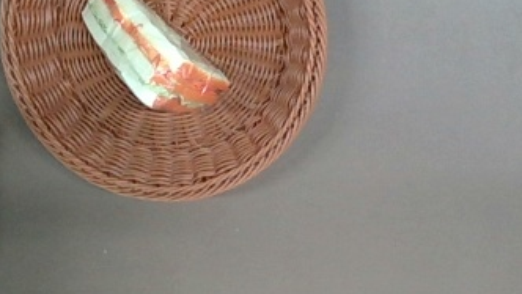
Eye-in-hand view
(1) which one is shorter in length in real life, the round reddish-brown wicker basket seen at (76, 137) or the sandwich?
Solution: The sandwich.
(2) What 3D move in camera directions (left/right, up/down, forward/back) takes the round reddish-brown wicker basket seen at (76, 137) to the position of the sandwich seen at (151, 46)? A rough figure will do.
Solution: 4 inches to the right, then 3 inches up, then 4 inches back.
